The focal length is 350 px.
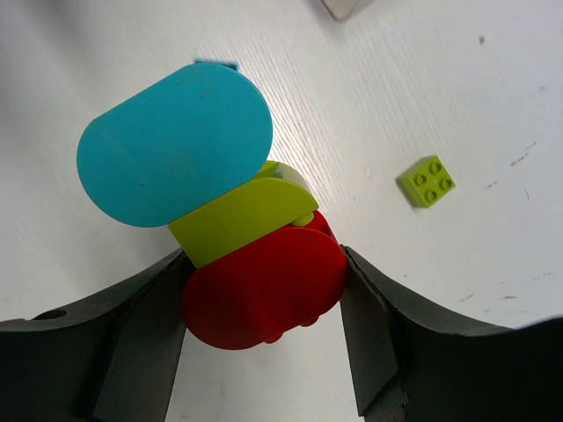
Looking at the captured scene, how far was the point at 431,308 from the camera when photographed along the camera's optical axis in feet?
0.27

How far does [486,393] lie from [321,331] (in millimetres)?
254

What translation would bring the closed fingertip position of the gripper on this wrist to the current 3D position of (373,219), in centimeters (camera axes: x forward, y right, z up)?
(14.4, 8.4, 1.4)

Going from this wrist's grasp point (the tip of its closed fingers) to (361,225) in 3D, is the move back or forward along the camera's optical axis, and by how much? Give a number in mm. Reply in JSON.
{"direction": "forward", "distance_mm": 143}

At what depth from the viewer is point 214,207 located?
0.11 m

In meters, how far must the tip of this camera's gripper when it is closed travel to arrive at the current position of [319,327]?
0.17

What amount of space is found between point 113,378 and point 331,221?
0.746 feet

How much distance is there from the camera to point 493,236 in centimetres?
31.3

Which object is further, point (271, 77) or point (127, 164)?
point (271, 77)

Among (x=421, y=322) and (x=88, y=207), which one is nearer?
(x=421, y=322)

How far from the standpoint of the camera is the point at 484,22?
299mm

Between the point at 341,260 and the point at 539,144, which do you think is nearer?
the point at 341,260

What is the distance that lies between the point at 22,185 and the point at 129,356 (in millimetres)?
232

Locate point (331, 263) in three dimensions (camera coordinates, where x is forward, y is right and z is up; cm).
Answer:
(12.2, 1.7, -1.7)

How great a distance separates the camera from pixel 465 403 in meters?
0.05

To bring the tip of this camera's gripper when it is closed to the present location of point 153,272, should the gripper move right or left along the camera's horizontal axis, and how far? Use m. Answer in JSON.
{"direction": "left", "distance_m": 0.034}

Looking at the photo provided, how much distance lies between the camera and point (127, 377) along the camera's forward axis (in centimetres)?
8.3

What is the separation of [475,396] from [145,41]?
29.1 centimetres

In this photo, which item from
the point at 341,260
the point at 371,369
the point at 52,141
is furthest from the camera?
the point at 52,141

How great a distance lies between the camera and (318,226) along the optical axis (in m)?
0.13

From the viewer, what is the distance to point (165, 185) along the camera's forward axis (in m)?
0.11

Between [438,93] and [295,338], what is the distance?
24.3 centimetres

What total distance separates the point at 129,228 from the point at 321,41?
21.2 cm

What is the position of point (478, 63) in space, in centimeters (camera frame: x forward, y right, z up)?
(30.0, 17.4, 13.5)

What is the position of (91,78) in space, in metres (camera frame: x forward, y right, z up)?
(0.253, -0.141, 0.102)

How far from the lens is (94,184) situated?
0.10 m

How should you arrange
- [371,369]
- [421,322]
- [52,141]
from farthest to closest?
[52,141] → [371,369] → [421,322]
